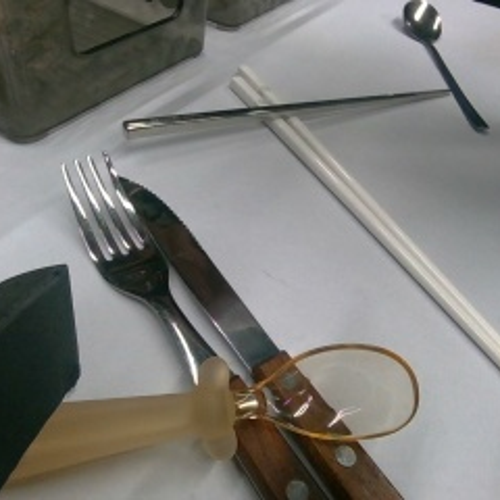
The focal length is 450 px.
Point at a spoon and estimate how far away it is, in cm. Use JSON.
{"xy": [426, 34], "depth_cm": 37.8}
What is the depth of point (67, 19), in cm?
19.3
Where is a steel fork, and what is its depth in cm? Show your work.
Location: (128, 257)
Edge pixels: (112, 283), (161, 256)
Apparent span = sqrt((161 - 112)^2 + (283 - 256)^2) = 56 px
Real span: about 2.1 cm
Distance from the camera = focal length * real span / apparent span = 450 * 2.1 / 56 = 16.9 cm
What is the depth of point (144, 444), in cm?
11.7
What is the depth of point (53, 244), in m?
0.173
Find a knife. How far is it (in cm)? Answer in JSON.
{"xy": [355, 480], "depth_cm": 12.0}
